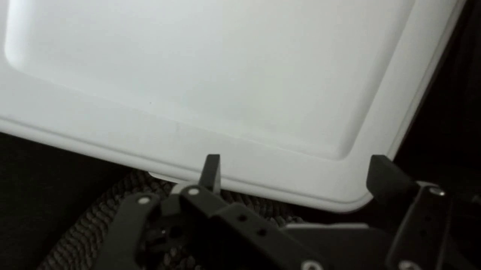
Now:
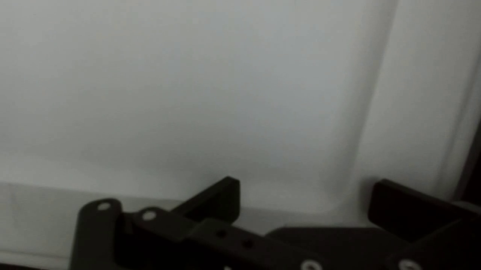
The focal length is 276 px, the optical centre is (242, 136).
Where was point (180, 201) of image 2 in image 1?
on the gripper
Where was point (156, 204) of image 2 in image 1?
on the gripper
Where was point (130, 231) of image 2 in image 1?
on the gripper
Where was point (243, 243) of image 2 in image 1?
on the gripper
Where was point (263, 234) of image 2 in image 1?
on the gripper
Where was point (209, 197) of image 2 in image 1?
on the gripper
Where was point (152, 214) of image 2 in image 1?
on the gripper
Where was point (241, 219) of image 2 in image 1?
on the gripper
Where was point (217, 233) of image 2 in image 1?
on the gripper
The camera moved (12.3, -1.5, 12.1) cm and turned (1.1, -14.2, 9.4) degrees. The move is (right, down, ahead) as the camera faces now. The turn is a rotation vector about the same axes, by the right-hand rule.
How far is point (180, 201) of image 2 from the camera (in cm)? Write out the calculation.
Match in image 1: it moves with the camera, so can't triangulate
Depth: about 11.0 cm
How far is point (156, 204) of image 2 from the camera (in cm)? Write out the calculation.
Match in image 1: it moves with the camera, so can't triangulate
Depth: about 10.6 cm
